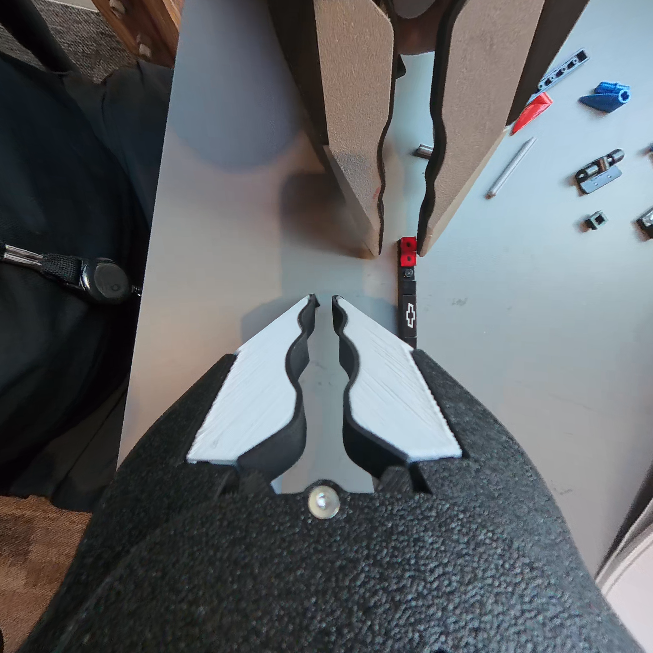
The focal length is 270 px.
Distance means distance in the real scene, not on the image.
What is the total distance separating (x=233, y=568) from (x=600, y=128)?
0.264 meters

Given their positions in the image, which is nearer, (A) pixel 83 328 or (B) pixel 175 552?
(B) pixel 175 552

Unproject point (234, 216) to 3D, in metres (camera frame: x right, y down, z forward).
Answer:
(-0.053, -0.063, 0.156)

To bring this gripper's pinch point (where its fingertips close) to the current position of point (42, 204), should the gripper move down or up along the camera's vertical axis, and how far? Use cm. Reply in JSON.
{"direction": "up", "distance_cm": 5.9}

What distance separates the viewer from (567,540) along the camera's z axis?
0.050 m

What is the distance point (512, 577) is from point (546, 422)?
17.4cm

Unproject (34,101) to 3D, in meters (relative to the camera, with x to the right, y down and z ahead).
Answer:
(-0.193, -0.149, 0.181)

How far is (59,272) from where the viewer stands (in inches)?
6.36

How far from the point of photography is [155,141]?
9.91 inches

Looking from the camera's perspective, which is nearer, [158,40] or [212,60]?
[212,60]

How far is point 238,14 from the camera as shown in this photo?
0.485ft

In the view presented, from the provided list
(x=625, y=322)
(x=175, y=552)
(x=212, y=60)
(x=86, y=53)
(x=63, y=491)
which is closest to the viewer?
(x=175, y=552)

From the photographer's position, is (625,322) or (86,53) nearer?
(625,322)

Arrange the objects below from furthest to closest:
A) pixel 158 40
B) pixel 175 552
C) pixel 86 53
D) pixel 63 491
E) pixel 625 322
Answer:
pixel 86 53 → pixel 158 40 → pixel 63 491 → pixel 625 322 → pixel 175 552

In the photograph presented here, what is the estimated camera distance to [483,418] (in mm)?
73

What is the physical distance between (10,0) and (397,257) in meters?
0.463

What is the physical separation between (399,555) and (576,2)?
147mm

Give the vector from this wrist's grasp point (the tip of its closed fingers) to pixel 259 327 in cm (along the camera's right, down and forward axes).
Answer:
(-3.9, 1.5, 0.9)

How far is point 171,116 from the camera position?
15.0 cm

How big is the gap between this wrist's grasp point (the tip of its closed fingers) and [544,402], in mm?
154

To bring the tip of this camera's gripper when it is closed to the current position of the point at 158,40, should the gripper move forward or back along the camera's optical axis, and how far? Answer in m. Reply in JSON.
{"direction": "forward", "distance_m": 0.530}

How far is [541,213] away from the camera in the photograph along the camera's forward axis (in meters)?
0.165

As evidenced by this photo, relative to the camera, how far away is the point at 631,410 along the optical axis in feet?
0.580

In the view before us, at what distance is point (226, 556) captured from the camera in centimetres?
4.5

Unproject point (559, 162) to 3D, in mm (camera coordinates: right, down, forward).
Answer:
(138, -97, 163)

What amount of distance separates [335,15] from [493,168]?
0.122 m

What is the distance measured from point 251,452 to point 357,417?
2.8cm
